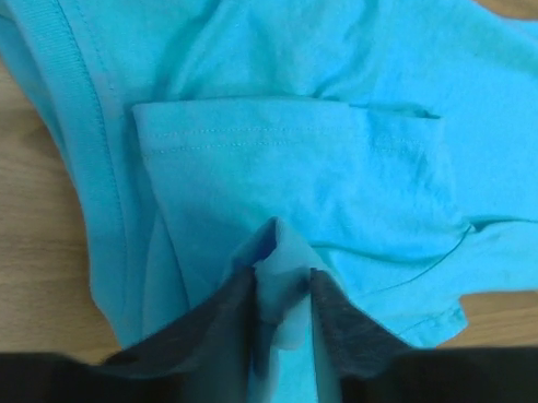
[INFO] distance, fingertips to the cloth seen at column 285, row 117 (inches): 2.9
